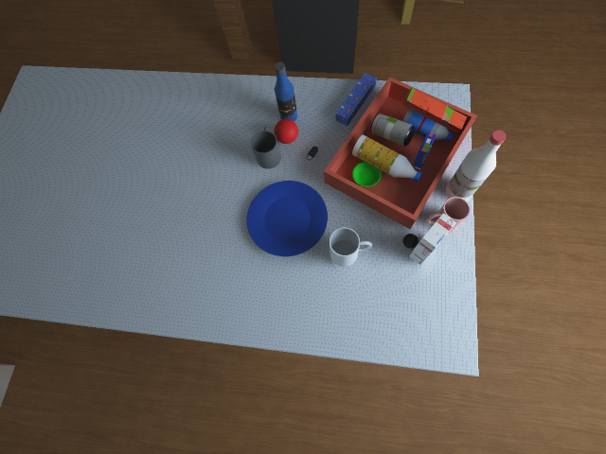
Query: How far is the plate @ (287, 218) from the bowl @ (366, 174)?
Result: roughly 28.7 centimetres
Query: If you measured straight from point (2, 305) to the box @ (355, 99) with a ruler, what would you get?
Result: roughly 127.1 centimetres
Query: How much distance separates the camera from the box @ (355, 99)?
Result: roughly 123.0 centimetres
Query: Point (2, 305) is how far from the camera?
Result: roughly 112.7 centimetres
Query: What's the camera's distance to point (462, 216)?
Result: roughly 105.6 centimetres
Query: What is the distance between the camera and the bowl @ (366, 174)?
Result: roughly 116.9 centimetres
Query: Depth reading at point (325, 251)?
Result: roughly 110.3 centimetres
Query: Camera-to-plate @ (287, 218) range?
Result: roughly 114.3 centimetres
